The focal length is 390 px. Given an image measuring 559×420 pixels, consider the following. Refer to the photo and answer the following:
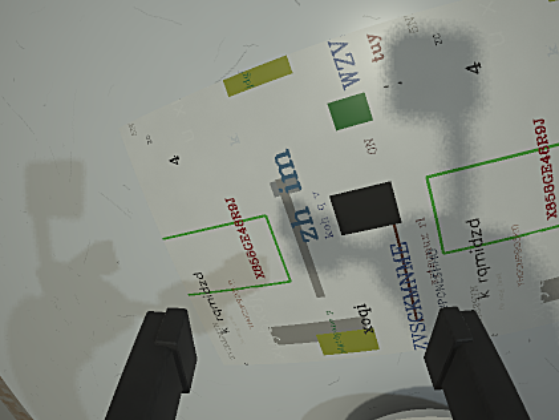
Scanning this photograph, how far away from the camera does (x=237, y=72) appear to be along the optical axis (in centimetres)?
21.8

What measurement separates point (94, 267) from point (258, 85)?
22.5 cm

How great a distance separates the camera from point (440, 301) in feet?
0.753

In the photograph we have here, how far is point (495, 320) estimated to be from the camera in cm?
22.2

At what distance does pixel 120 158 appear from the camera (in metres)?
0.268

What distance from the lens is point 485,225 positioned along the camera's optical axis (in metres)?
0.204

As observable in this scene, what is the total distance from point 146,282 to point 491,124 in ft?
0.906

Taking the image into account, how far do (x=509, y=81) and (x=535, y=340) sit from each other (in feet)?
0.574

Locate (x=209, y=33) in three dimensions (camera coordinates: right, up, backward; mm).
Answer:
(-43, 106, -214)

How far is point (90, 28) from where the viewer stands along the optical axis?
23.7cm

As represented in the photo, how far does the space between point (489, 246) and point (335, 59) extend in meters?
0.141

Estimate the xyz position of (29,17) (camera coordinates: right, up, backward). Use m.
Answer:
(-0.213, 0.160, -0.252)

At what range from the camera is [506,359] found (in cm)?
22.9

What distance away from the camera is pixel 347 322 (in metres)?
0.257

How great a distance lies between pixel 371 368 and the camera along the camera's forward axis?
0.873ft

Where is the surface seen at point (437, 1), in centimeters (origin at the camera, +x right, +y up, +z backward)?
(8.2, 10.8, -17.0)
